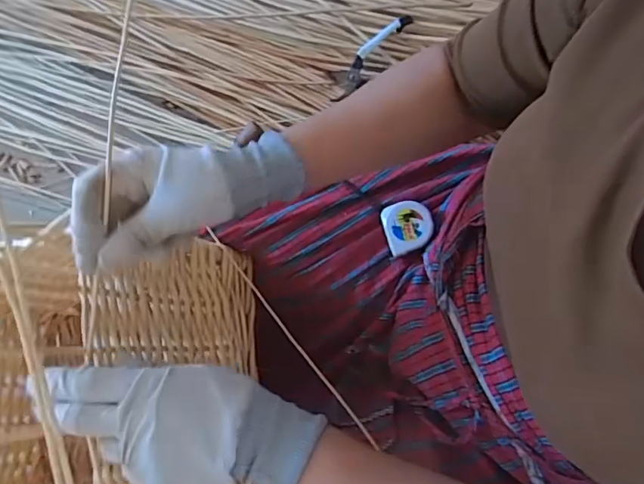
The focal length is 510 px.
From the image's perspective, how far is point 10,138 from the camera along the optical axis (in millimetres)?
996

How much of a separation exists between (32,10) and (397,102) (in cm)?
93.0

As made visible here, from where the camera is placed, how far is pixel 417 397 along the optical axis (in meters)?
0.497

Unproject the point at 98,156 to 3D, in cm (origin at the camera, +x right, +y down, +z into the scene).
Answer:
(-42.5, -16.3, 97.1)

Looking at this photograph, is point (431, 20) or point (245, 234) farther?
point (431, 20)

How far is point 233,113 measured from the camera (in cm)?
97.6

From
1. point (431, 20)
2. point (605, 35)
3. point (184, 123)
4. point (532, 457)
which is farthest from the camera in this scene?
point (184, 123)

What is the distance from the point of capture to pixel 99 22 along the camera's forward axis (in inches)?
40.05

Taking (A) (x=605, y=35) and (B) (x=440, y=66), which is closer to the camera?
(A) (x=605, y=35)

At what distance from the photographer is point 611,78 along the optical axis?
0.257 meters

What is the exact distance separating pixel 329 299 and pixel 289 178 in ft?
0.690

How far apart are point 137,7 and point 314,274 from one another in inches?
29.96

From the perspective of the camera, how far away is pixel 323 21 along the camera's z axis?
0.939m

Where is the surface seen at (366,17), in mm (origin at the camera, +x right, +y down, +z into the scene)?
(81, -402, 915)

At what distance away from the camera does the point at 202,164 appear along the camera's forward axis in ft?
1.231

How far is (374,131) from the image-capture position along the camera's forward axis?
1.472 ft

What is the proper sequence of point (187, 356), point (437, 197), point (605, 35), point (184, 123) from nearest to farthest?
1. point (605, 35)
2. point (187, 356)
3. point (437, 197)
4. point (184, 123)

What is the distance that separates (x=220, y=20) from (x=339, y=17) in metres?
0.236

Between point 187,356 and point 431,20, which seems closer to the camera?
point 187,356

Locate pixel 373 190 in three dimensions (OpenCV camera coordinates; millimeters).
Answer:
(57, -57, 562)

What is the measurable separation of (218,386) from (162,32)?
2.813ft

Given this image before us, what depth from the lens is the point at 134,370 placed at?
35.3cm

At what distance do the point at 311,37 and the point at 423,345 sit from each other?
68.5 centimetres
